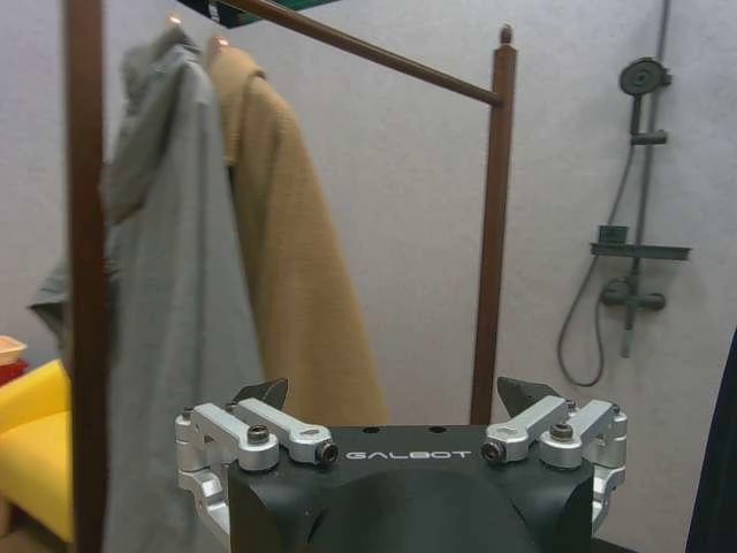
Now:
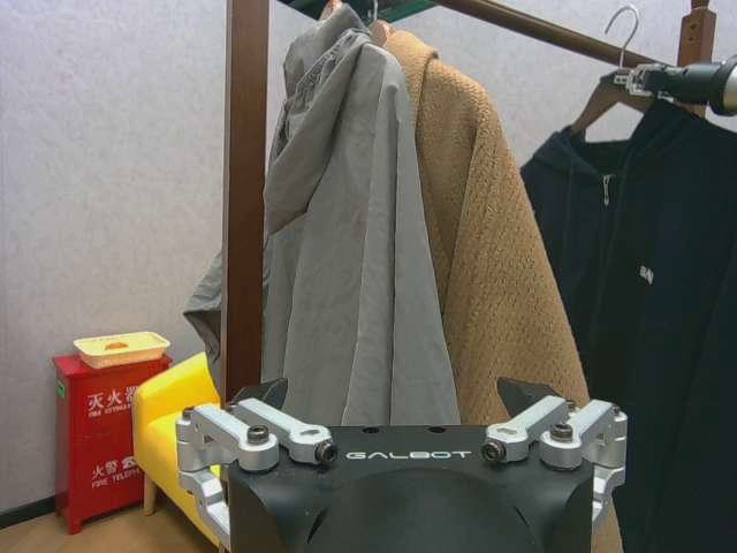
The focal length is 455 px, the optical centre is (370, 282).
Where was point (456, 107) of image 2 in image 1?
[267, 120]
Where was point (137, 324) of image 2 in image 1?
out of view
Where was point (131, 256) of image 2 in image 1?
out of view
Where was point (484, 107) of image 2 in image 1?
[286, 122]
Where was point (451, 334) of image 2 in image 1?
[263, 307]
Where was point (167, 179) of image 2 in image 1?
[16, 168]
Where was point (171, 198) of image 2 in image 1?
[22, 189]
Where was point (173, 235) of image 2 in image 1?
[26, 230]
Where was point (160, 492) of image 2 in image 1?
[17, 510]
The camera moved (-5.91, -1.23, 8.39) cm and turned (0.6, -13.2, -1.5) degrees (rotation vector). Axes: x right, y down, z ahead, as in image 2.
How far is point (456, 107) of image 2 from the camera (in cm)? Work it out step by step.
In image 1: (267, 120)
Lens distortion: small
Without the rotation = (267, 120) rotated by (-0.6, 13.2, 1.5) degrees = (378, 128)
Disparity in x = 378 - 456 = -78 px
Pixels from centre = 378 - 370 = 8 px
Depth = (focal length * move right - pixels from centre * move ahead) / disparity = (455 * (-5.91) - 8 * 8.39) / (-78) = (-2689.05 - 67.12) / (-78) = -2756.17 / (-78) = 35.3 cm
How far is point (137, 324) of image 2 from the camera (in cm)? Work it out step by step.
In image 1: out of view, so can't triangulate
Depth by eye ~ 185.7 cm
